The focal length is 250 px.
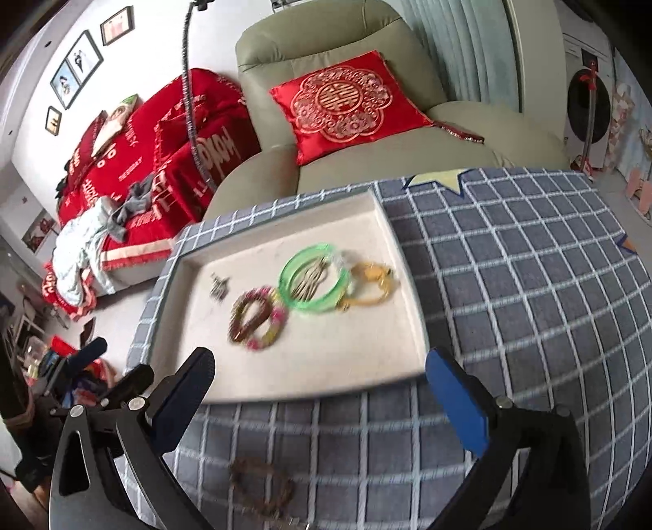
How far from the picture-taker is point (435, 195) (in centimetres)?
28.2

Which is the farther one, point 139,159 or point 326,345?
point 139,159

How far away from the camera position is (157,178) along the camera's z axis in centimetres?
68.1

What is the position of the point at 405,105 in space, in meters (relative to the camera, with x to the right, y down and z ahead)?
(0.257, -0.512, 0.583)

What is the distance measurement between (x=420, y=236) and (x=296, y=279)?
0.462 ft

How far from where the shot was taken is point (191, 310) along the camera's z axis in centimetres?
30.1

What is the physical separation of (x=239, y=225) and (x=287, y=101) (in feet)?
1.91

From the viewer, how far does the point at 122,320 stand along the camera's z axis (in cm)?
137.3

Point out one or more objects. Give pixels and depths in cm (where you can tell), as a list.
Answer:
- green bangle (311, 277)
- checked cloth (509, 285): 18.4 cm
- brown bead bracelet (248, 316)

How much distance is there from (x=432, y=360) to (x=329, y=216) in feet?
0.77

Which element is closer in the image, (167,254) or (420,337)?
(420,337)

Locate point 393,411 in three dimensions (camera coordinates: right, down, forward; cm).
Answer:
(5.7, 10.1, 16.5)

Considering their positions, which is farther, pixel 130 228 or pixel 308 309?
pixel 130 228

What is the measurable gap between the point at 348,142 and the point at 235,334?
0.60 metres

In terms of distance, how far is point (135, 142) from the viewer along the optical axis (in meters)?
1.10

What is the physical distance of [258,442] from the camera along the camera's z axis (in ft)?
0.59

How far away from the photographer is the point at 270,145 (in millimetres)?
890

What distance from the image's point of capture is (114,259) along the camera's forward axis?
1.01m
